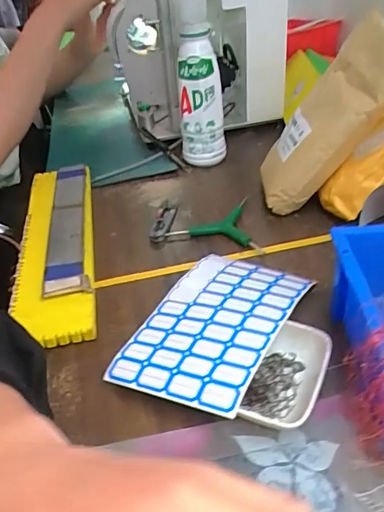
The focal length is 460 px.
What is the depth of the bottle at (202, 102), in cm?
66.2
